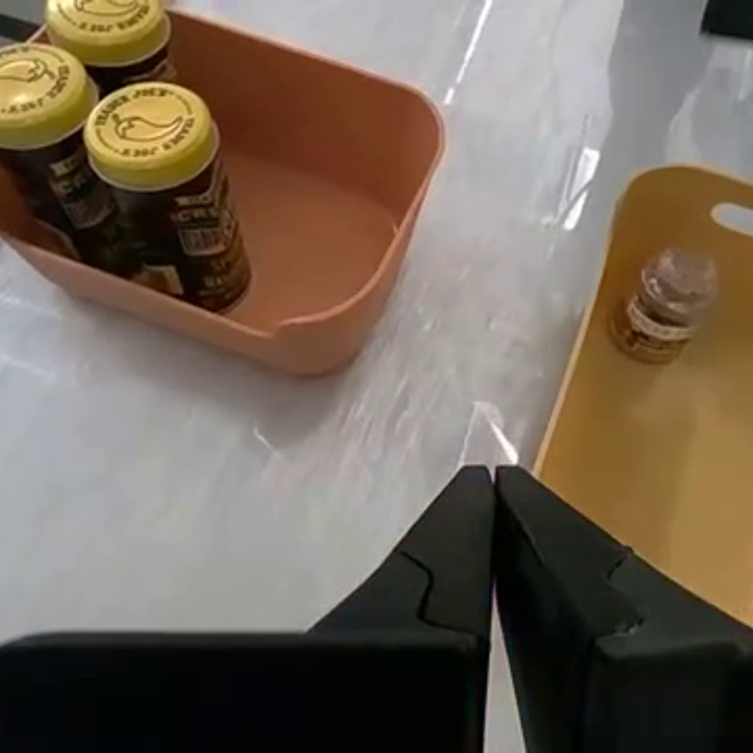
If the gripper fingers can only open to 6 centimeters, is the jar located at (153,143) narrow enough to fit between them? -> yes
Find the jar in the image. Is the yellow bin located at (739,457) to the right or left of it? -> right
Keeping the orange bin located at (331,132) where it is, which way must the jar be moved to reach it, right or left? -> right
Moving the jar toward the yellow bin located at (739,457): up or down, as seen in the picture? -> down
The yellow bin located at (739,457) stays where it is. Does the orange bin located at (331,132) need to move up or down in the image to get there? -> down
